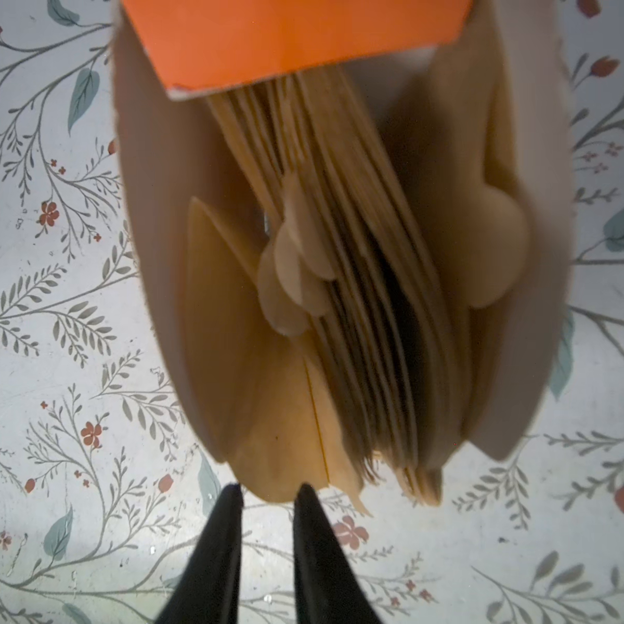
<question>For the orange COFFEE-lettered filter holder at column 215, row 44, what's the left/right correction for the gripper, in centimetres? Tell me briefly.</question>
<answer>About 0.7 centimetres to the left.</answer>
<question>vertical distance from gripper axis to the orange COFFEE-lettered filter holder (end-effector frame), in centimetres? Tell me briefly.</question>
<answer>Offset is 9.6 centimetres up.</answer>
